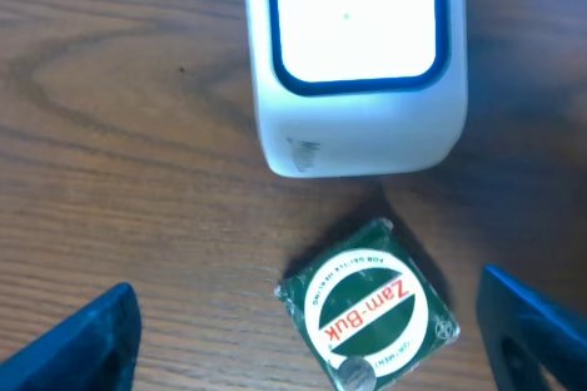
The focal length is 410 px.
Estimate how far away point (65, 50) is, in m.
0.248
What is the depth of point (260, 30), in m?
0.157
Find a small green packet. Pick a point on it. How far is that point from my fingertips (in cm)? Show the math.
Where the fingertips would meet: at (295, 312), depth ~ 9.5 cm
Small green packet: at (373, 321), depth ~ 18.2 cm
Forward = object depth - fingertip depth = 18.2 - 9.5 = 8.7 cm
Right of the fingertips ~ 3.5 cm
Down from the fingertips ~ 3.6 cm
Total distance = sqrt(forward**2 + right**2 + down**2) = sqrt(8.7**2 + 3.5**2 + 3.6**2) = 10.0 cm
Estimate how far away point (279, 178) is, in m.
0.224
